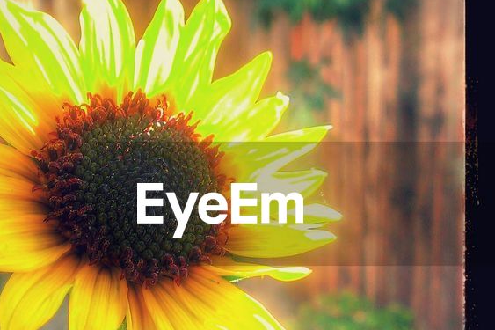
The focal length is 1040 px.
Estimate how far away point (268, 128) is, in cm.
31.0
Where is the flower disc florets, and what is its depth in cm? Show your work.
Position in the image: (111, 182)
Edge pixels: (69, 106), (190, 263)
Size in pixels = √((190 − 69)² + (263 − 106)²) = 198 px
Real size ≈ 5.3 cm
Distance = focal length × real size / size in pixels = 1040 × 5.3 / 198 = 27.8 cm
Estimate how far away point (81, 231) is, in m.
0.272
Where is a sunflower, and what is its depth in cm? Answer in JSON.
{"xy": [98, 173], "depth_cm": 27.4}
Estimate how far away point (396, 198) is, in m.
0.337
